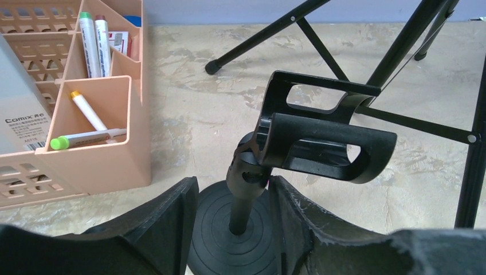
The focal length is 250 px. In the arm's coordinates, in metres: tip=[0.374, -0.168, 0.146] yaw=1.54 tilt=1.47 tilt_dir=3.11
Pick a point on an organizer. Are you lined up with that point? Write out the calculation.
Organizer: pixel (46, 175)
Going straight down, the gripper lands at: (233, 181)
Offset right in the image: about -0.168 m
Offset up in the image: about 0.038 m
Image right, in the arm's axes = (cos(yaw), sin(yaw)) = (cos(1.54), sin(1.54)) = (0.031, 1.000)
Image up, in the arm's axes = (-sin(yaw), cos(yaw)) = (-1.000, 0.031)
Move = offset right * image right + offset up * image up = -0.168 * (0.031, 1.000) + 0.038 * (-1.000, 0.031) = (-0.043, -0.167) m
New position = tip + move = (0.374, -0.168) + (-0.043, -0.167) = (0.331, -0.335) m
Length of the move = sqrt((-0.043)^2 + (-0.167)^2) = 0.172 m
Lined up (within 0.02 m)? 0.172 >= 0.02, so no
